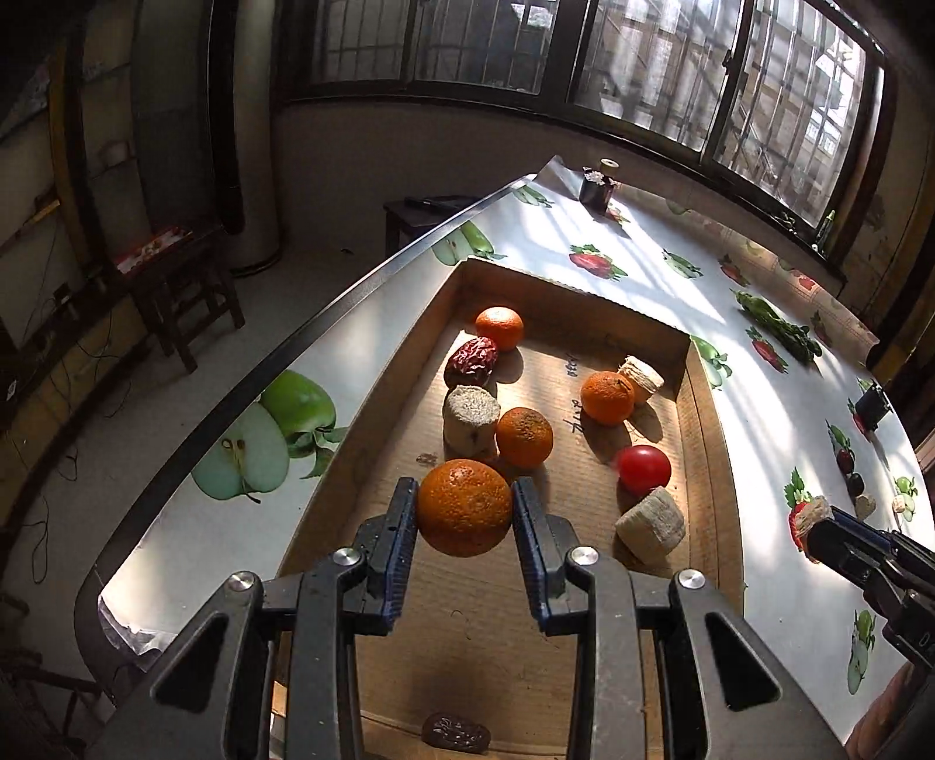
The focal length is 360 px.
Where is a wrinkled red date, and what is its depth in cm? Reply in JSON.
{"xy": [472, 362], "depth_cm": 20.7}
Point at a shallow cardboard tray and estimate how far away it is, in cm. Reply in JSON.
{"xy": [466, 650], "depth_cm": 12.8}
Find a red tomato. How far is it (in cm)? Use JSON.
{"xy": [644, 468], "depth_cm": 17.6}
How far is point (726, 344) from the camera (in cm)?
32.8
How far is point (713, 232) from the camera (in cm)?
52.7
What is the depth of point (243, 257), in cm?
145.9
